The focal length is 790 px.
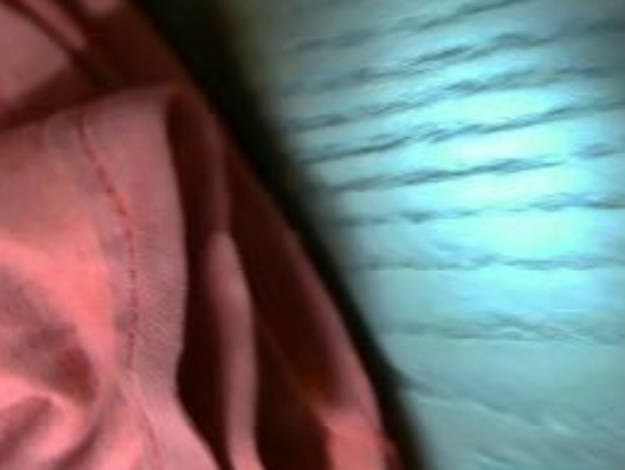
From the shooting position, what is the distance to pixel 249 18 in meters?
0.092

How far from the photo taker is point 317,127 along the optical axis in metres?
0.098

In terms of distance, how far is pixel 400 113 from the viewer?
0.305 feet

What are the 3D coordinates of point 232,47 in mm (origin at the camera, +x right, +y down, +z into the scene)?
(-10, -23, 95)

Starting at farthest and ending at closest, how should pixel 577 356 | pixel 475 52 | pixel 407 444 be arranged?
pixel 407 444 → pixel 577 356 → pixel 475 52

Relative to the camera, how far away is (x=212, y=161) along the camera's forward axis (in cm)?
10.0

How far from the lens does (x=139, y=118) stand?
0.314ft

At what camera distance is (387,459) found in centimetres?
12.9

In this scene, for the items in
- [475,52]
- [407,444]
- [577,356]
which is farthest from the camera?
[407,444]

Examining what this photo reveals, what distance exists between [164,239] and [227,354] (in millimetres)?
20

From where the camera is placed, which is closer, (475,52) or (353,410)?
(475,52)

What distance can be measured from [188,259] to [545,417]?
5.5cm

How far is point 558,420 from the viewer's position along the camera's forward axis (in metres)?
0.114

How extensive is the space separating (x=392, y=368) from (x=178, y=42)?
0.185 ft

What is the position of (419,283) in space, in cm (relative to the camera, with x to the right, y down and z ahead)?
(1.4, 0.6, 10.7)

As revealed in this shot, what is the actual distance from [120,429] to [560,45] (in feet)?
0.281

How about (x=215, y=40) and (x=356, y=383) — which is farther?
(x=356, y=383)

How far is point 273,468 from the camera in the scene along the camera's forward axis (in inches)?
4.78

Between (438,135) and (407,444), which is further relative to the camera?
(407,444)

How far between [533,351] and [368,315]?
2.3cm

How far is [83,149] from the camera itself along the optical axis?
0.099m

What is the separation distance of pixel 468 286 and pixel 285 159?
0.095 ft

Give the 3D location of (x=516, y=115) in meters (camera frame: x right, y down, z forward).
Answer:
(0.023, -0.013, 0.089)
